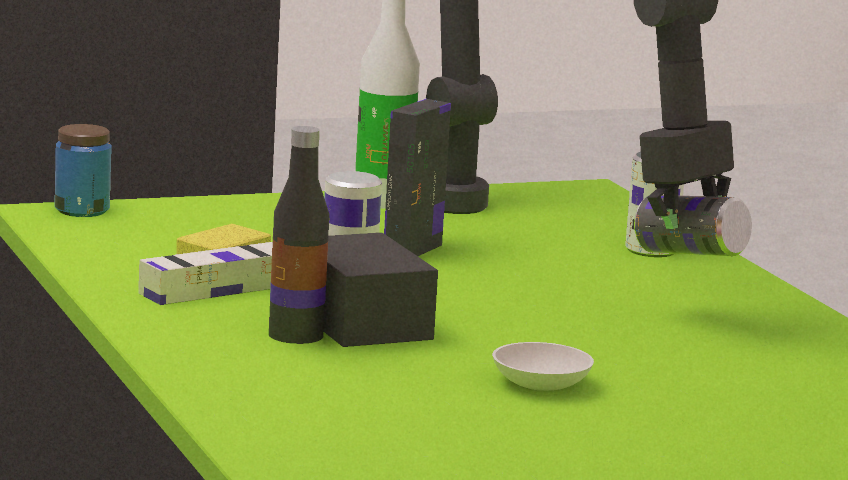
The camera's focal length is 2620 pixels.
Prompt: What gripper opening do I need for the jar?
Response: 7 cm

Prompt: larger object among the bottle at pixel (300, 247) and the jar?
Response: the bottle

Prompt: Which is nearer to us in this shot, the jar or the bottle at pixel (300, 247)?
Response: the bottle

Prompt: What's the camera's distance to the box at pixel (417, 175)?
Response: 315 cm

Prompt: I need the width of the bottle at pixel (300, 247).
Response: 6 cm

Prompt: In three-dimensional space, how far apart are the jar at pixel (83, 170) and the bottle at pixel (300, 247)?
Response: 54 cm

